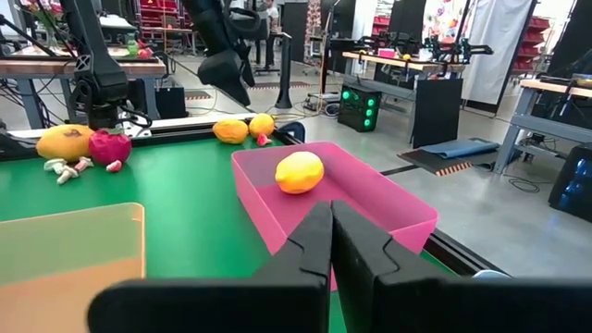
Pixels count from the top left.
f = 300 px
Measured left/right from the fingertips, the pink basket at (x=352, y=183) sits 0.08 m to the right.
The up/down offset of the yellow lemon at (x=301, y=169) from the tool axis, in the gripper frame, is 0.12 m down.
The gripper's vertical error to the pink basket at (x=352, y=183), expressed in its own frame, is 0.14 m down.
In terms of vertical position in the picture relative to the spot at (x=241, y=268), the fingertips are further up.
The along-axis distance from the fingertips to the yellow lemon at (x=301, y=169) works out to 0.34 m.
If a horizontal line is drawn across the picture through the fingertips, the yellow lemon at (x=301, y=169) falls above it.
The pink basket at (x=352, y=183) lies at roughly 0.48 m from the camera.
